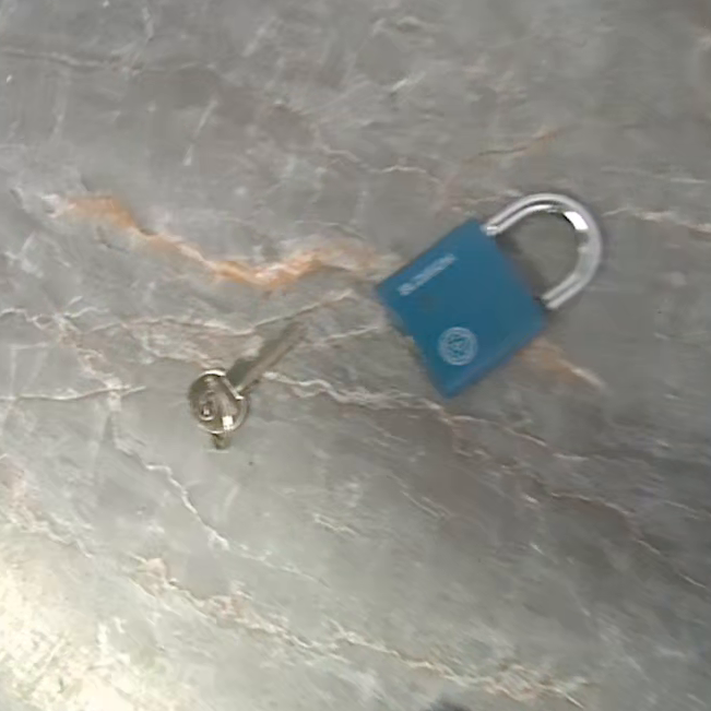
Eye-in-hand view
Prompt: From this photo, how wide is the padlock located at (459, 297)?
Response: 1.4 in

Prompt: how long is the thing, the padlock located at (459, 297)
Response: 2.5 in

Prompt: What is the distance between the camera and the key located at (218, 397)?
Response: 9.1 in

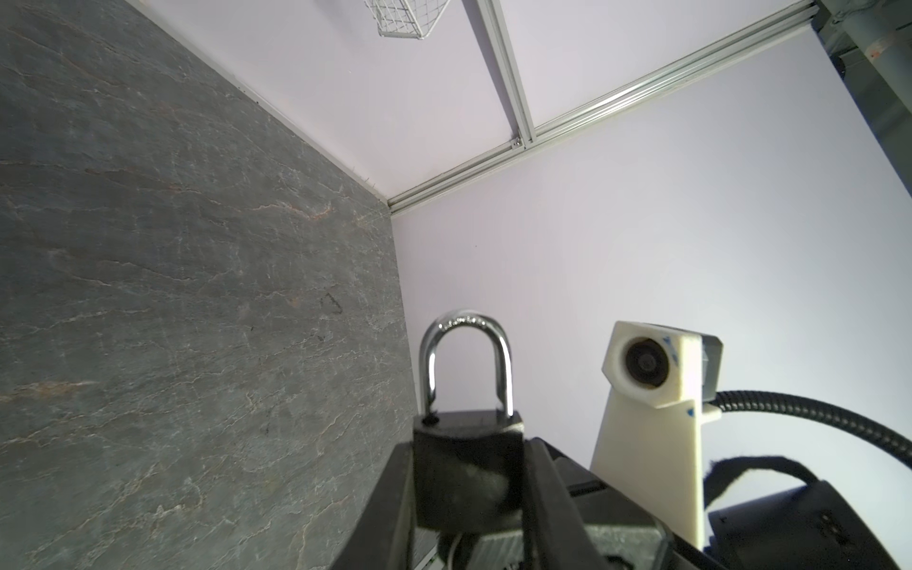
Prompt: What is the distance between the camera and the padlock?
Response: 3.4 in

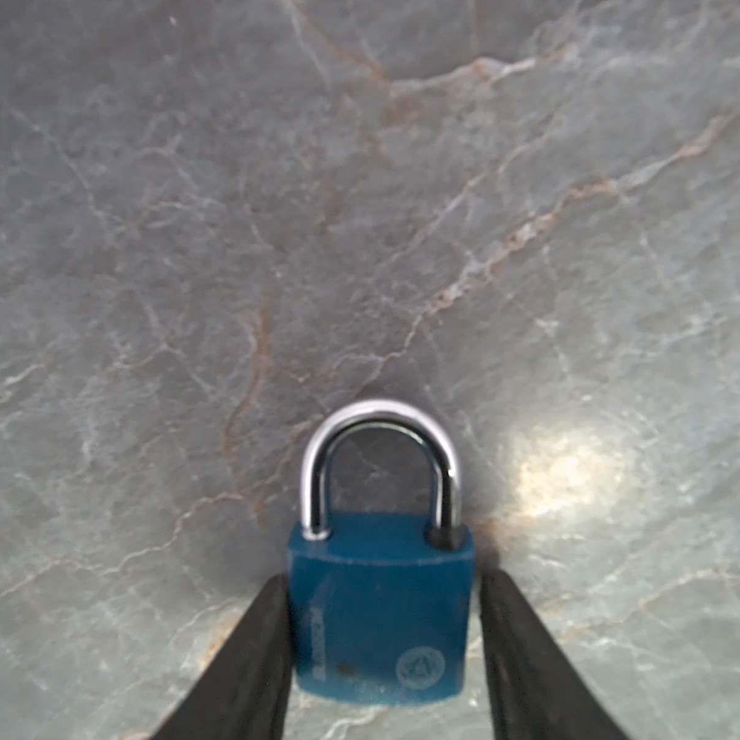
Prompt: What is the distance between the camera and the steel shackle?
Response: 3.2 in

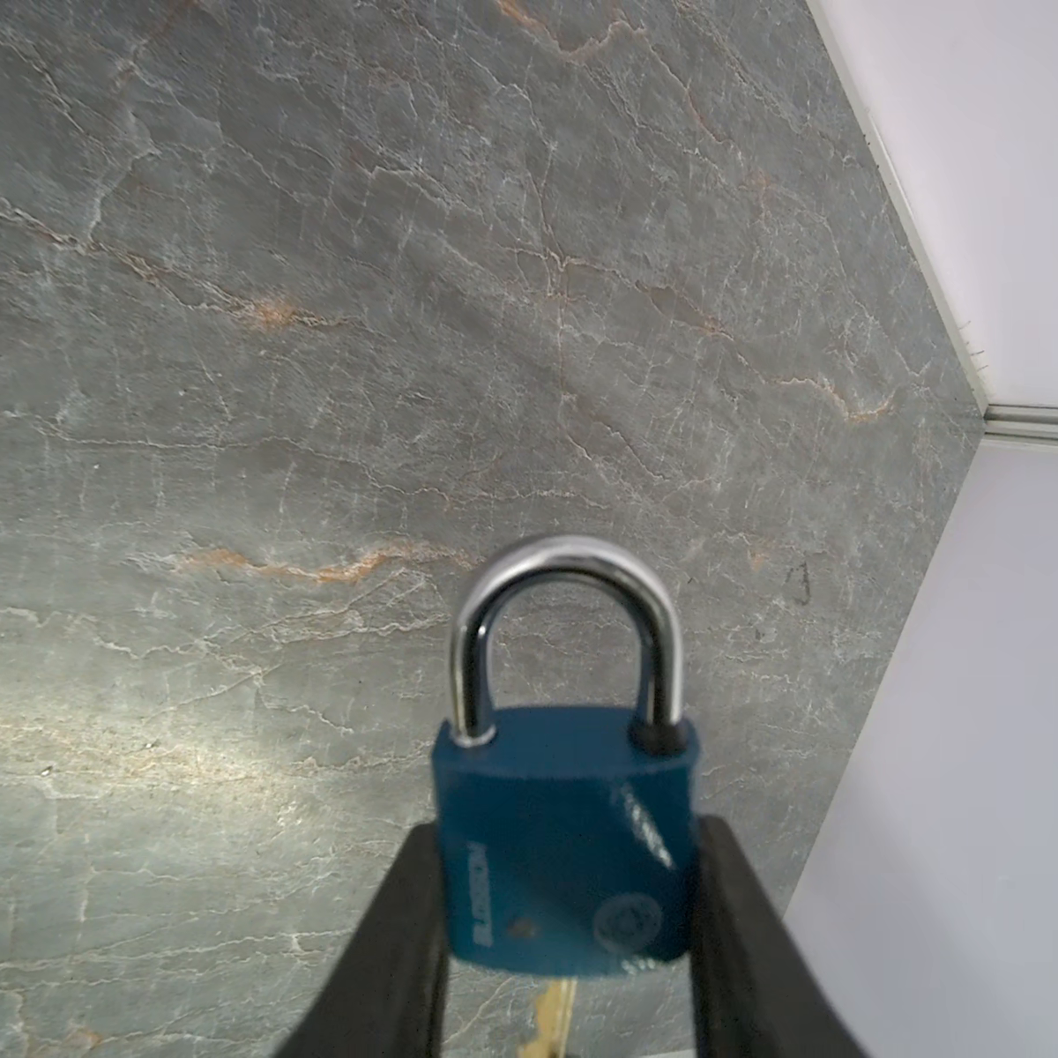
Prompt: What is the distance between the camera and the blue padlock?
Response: 3.1 in

